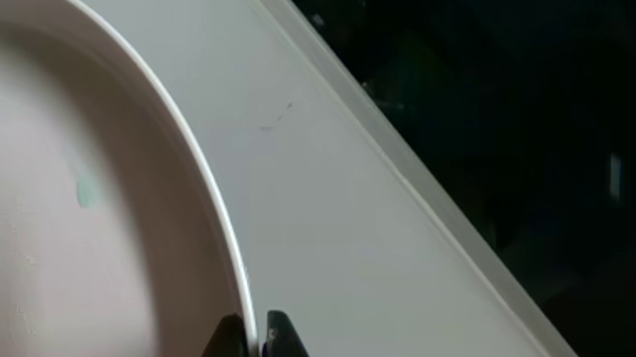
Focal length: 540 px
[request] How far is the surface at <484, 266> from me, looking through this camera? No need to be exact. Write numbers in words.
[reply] Fifty-five centimetres.
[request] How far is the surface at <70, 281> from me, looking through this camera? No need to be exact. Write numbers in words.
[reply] Twelve centimetres.
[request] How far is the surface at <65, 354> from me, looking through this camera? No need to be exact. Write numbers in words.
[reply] Twelve centimetres.
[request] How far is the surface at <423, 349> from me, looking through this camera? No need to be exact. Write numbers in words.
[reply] Fifty-four centimetres.
